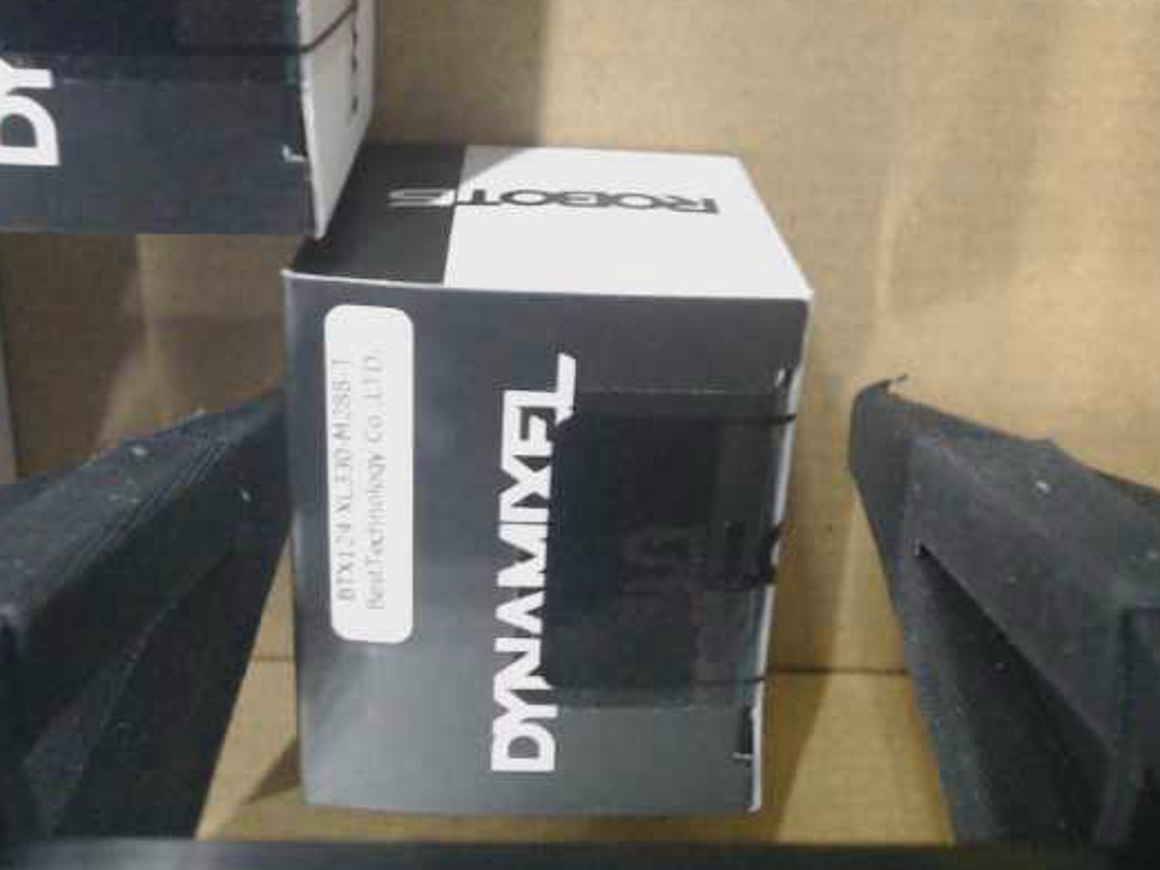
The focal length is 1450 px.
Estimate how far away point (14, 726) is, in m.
0.09
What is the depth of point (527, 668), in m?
0.15
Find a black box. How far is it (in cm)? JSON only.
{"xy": [549, 342], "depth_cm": 13.2}
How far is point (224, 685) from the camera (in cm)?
13.2
